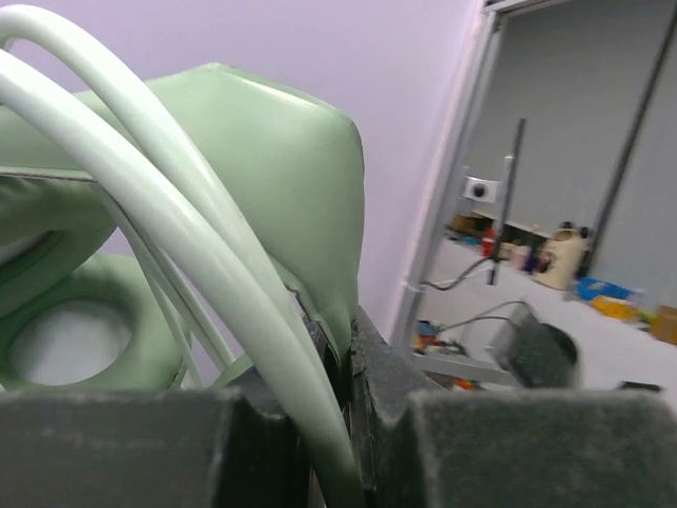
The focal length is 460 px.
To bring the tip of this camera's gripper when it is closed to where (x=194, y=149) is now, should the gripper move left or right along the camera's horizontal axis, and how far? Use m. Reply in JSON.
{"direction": "left", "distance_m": 0.023}

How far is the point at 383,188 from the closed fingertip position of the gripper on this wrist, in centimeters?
61.6

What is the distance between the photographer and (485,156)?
3768mm

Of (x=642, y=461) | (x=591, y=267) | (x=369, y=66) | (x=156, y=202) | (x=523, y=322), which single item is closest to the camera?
(x=642, y=461)

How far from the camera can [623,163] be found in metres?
2.656

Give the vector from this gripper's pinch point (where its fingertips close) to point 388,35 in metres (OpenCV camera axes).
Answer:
(0.075, -0.343, 0.528)

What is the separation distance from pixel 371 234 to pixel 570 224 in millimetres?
2513

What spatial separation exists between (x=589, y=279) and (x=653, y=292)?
1.075 ft

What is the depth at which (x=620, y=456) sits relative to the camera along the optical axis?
1.22 inches

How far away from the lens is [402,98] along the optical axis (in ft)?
2.344

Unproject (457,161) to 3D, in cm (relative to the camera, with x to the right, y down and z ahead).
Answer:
(19.8, -15.3, 75.5)

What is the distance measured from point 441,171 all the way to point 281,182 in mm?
705

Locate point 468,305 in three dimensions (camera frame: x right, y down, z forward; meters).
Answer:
(0.919, 0.363, 3.216)

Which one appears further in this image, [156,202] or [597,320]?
[597,320]

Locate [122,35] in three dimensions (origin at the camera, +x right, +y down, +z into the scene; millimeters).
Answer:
(-258, -261, 548)

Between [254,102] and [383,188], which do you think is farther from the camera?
[383,188]

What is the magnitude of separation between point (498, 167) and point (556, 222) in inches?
30.66

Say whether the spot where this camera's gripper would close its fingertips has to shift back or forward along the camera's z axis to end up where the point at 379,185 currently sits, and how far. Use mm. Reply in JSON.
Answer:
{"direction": "forward", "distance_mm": 593}

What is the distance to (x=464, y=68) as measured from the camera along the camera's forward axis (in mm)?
730

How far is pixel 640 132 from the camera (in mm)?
2602

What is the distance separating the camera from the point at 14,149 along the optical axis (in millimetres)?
98

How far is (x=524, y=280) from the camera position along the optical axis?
282.7cm

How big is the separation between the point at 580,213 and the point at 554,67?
45.13 inches

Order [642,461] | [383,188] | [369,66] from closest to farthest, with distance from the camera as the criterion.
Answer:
[642,461], [369,66], [383,188]

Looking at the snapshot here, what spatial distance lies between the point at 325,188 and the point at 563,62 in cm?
373.5

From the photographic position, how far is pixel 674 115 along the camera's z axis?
2445 mm
